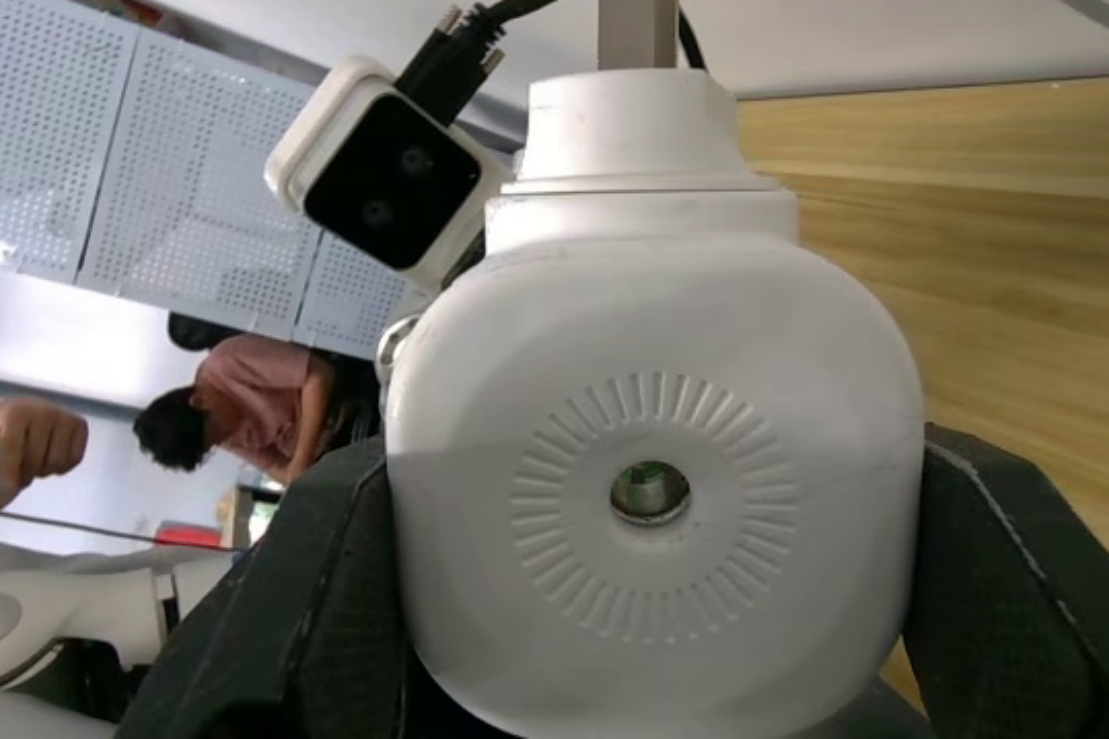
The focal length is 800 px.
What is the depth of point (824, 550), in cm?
8.3
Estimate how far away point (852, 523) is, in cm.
8.2
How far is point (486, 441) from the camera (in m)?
0.081
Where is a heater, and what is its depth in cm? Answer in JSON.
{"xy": [657, 468], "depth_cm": 8.6}
